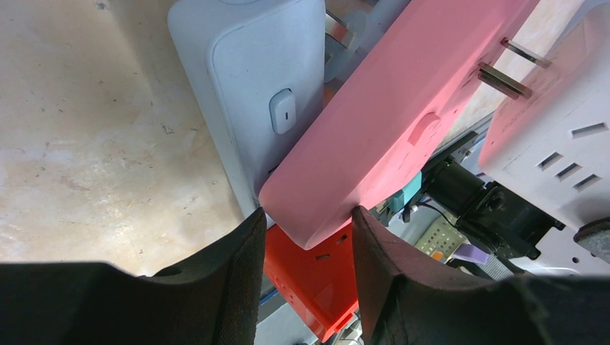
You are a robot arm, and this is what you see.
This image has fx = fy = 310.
Would it be wrong to deny that the cube at pixel [561, 136] is to the right of the pink power strip at pixel [388, 122], from the camera's perspective? Answer: yes
When the cube at pixel [561, 136] is pulled away from the pink power strip at pixel [388, 122], which side of the cube at pixel [561, 136] goes last, right or left? Answer: left
